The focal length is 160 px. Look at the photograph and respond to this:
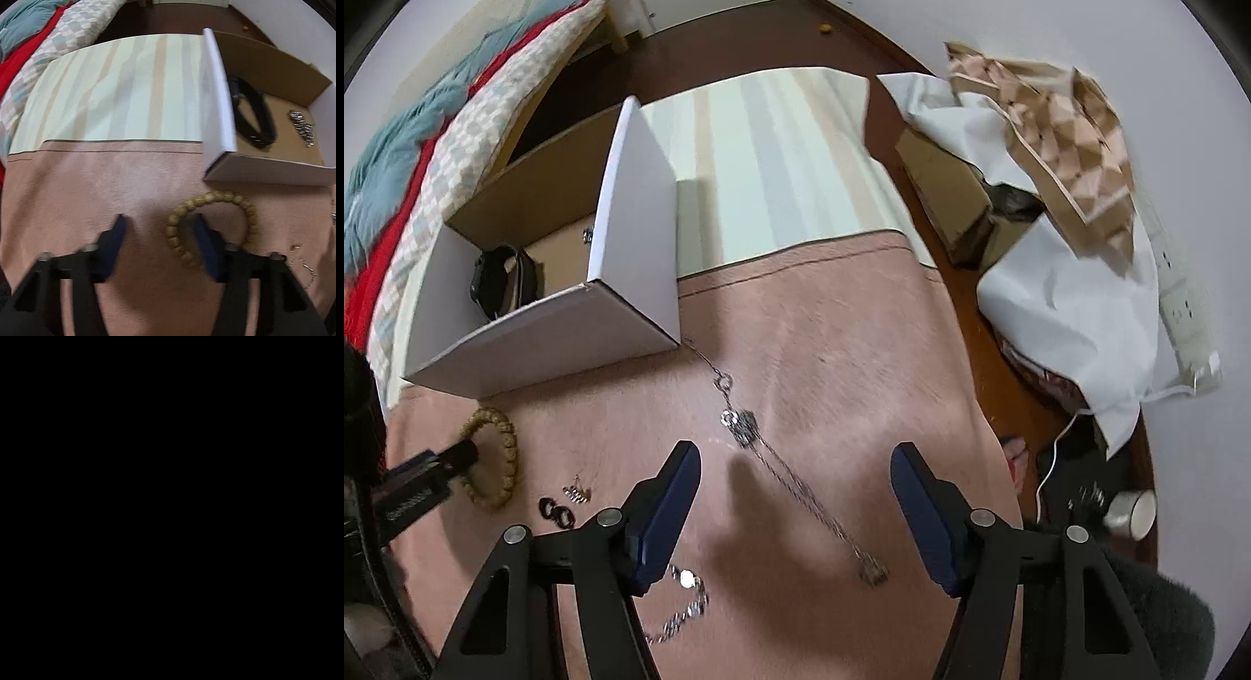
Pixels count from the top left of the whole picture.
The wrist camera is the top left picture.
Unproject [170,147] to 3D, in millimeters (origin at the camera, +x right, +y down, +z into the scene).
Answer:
(2, -18, 142)

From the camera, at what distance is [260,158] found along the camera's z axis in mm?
65

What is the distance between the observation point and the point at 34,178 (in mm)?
129

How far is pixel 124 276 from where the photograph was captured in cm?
11.3

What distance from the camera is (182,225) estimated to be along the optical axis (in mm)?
125

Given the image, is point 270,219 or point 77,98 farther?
point 77,98

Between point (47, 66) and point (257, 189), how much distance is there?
15.43 inches

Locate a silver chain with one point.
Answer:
(301, 126)

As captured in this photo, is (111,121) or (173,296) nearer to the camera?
(173,296)

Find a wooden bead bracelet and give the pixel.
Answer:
(223,198)

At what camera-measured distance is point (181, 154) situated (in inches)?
5.52

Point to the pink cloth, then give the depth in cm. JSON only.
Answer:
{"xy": [80, 193], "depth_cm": 13.3}

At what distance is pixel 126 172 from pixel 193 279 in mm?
114

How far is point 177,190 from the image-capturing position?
0.434ft

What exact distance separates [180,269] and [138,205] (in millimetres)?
67

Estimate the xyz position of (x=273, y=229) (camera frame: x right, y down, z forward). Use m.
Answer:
(0.102, 0.057, 0.119)

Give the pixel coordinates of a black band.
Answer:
(254, 113)

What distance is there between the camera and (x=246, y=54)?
0.367ft

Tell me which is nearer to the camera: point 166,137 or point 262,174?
point 262,174

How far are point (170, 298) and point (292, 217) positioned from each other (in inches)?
5.67

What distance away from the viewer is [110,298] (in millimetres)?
106

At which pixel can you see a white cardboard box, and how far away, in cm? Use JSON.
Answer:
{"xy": [220, 102], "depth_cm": 7.4}
